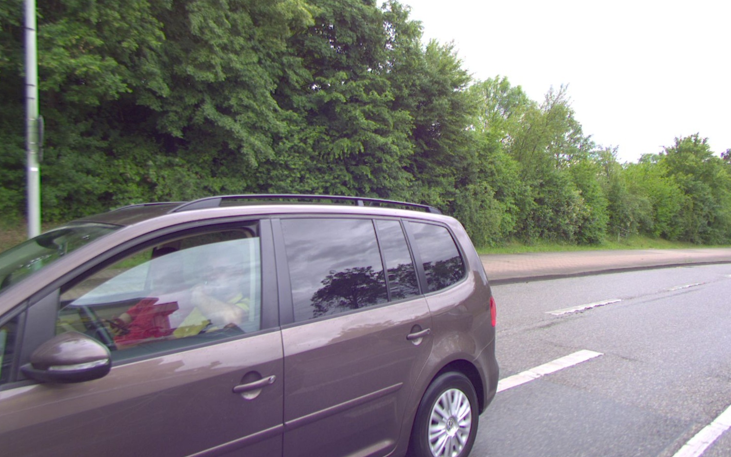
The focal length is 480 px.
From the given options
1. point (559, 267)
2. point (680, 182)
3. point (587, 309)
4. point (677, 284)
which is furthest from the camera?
point (680, 182)

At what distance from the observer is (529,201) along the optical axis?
25294 millimetres

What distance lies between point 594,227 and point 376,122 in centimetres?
1880

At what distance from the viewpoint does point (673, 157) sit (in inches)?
1700

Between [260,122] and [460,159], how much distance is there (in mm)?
11358

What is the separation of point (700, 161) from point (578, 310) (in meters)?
42.7

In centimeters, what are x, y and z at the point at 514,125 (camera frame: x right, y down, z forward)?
(803, -539, 2624)

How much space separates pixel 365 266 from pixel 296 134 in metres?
13.7

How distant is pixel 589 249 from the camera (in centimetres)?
2514

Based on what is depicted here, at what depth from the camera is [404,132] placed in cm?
2027

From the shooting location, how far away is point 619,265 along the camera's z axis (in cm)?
1764

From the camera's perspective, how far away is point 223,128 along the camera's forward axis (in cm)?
1466

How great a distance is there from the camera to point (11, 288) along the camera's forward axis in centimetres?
276

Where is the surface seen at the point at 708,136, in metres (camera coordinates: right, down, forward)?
(30.52, -7.92, 43.48)

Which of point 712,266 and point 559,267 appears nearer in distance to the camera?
point 559,267

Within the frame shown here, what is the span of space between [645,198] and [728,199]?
65.6 ft

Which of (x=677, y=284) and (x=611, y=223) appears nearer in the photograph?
(x=677, y=284)

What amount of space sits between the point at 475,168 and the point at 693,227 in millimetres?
27781

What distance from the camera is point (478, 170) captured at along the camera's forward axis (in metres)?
23.9

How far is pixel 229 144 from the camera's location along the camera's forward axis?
14.8m

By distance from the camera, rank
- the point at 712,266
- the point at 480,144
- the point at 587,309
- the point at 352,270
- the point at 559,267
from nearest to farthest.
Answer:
the point at 352,270 → the point at 587,309 → the point at 559,267 → the point at 712,266 → the point at 480,144

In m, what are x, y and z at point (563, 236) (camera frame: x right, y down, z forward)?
(11.81, 0.47, 29.03)

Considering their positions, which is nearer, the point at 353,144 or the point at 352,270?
the point at 352,270
